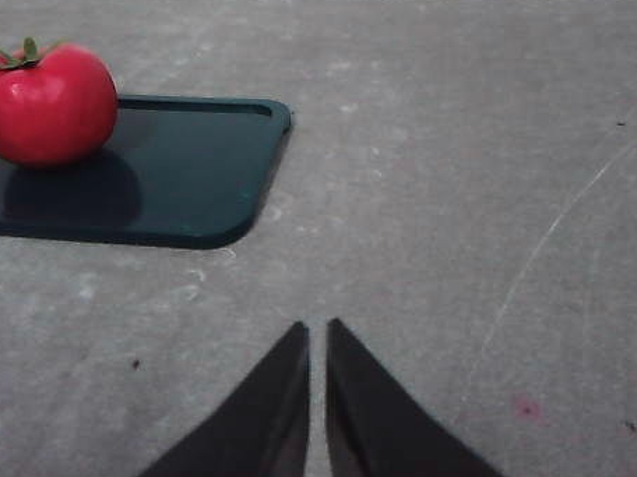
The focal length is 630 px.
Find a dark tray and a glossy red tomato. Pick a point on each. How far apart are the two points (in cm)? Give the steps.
Dark tray: at (180, 177), depth: about 38.0 cm
Glossy red tomato: at (41, 105), depth: about 35.3 cm
Gap in the image plane: about 8.2 cm
Depth gap = 38.0 - 35.3 = 2.7 cm
Distance = sqrt(gap in the image plane^2 + depth gap^2) = sqrt(8.2^2 + 2.7^2) = 8.6 cm
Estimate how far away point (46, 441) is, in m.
0.237
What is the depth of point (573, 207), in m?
0.353
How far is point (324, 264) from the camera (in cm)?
31.8
